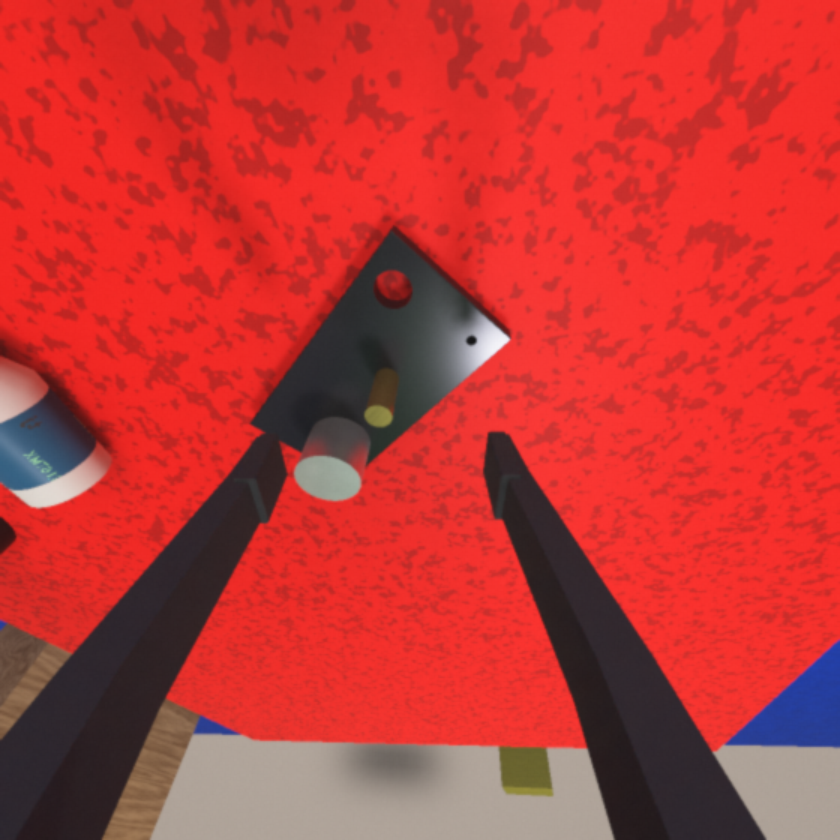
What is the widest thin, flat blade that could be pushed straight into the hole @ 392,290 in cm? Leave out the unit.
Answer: 1.7
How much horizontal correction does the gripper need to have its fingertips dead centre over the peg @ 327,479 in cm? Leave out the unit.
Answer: 6.1
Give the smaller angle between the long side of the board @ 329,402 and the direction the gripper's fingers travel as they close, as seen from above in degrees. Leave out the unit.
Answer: 50
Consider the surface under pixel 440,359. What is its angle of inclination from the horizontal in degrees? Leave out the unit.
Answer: 0
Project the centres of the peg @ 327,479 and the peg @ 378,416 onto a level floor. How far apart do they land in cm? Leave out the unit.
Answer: 5.2
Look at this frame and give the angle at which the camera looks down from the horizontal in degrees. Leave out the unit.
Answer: 50
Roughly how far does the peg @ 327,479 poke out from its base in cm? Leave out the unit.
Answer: 3.0
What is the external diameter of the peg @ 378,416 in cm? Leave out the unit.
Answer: 1.2
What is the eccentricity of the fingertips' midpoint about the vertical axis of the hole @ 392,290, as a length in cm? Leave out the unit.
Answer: 3.9
